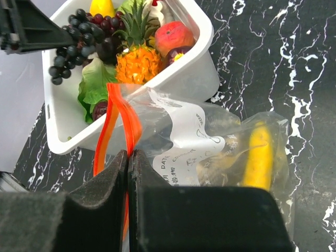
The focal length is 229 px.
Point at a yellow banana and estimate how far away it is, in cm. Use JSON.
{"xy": [260, 158], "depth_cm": 31.1}
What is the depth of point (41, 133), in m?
0.69
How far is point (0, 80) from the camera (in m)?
0.69
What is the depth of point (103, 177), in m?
0.09
